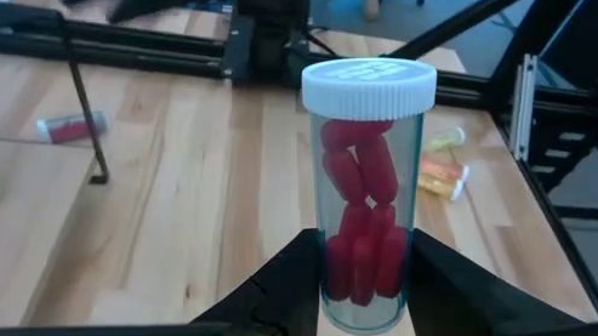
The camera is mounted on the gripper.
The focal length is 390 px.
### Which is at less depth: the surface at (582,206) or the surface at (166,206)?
The surface at (166,206).

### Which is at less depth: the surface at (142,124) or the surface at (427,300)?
The surface at (427,300).

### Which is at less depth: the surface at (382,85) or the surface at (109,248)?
The surface at (382,85).

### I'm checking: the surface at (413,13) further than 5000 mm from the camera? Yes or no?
No.

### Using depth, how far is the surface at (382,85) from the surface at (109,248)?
364 mm.

